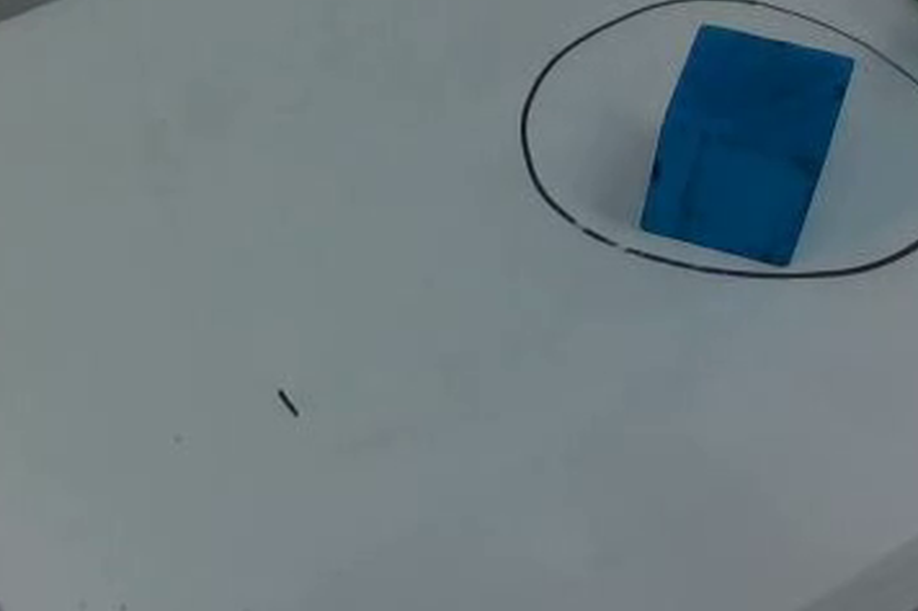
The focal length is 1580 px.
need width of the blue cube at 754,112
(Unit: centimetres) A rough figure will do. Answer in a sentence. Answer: The true width of the blue cube at 754,112 is 5 centimetres.
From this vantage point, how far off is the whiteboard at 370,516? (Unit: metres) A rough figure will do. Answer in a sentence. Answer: From the lens, the whiteboard at 370,516 is about 0.46 metres away.
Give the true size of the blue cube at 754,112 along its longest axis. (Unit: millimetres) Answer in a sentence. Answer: Judging from the image, the blue cube at 754,112 is about 67 millimetres long.
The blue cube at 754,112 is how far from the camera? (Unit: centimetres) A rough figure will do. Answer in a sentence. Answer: The distance from the camera to the blue cube at 754,112 is 48 centimetres.
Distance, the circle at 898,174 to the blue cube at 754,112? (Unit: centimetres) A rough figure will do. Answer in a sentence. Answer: The circle at 898,174 and the blue cube at 754,112 are 8 centimetres apart.
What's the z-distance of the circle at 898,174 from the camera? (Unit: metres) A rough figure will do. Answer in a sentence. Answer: The circle at 898,174 is at a depth of 0.54 metres.
